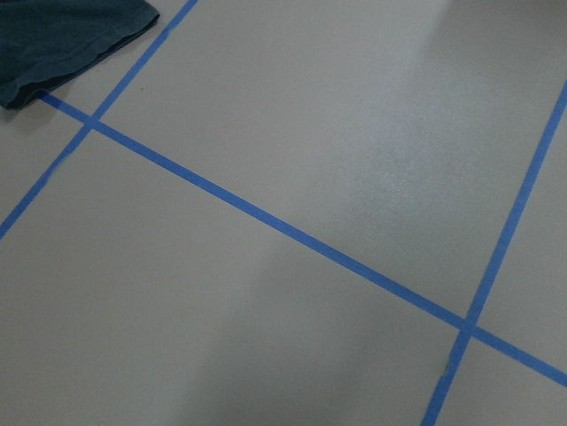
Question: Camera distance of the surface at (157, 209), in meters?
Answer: 0.384m

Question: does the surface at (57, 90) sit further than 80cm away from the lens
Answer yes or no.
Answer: no

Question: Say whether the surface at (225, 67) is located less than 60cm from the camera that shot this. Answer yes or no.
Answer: yes

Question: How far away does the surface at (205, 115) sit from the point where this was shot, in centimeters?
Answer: 41.7cm

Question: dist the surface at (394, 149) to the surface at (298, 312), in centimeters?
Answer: 18.5cm

